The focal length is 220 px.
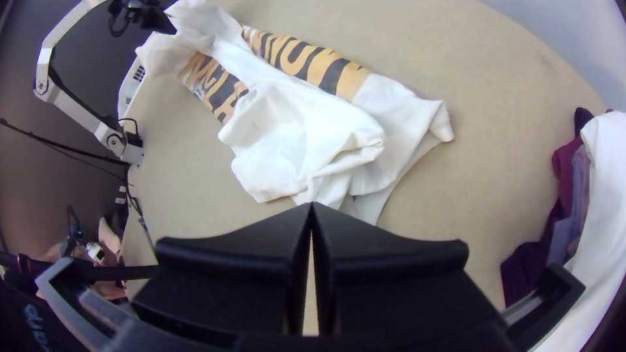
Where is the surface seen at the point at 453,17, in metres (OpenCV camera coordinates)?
(0.201, -0.189, 0.234)

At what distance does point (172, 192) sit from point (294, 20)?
1.326 feet

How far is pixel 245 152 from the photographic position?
10.50 inches

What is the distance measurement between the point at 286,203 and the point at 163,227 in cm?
31.6

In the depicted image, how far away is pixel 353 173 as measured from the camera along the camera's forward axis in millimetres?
216

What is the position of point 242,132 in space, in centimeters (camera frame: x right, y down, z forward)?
(-8.7, -2.1, 26.4)

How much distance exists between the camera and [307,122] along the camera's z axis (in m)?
0.24

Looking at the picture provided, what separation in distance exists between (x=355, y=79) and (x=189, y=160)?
328 mm

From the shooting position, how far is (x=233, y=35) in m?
0.37

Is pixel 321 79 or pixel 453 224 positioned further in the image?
pixel 321 79

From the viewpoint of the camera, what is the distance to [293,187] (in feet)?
0.76

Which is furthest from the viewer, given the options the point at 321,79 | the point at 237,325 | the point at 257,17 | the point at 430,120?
the point at 257,17

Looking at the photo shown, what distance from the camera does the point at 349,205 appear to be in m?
0.24

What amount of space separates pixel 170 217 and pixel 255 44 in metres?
0.37

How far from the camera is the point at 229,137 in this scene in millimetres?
267

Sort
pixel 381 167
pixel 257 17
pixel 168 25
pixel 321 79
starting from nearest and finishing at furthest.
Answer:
pixel 381 167, pixel 321 79, pixel 168 25, pixel 257 17

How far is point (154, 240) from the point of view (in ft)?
1.26

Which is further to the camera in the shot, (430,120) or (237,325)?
(430,120)

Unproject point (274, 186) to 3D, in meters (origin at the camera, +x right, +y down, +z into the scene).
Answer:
(-0.043, 0.041, 0.244)

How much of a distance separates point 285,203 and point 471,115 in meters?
0.25

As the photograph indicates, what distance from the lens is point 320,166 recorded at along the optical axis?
20.2 cm

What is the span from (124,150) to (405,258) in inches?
25.98
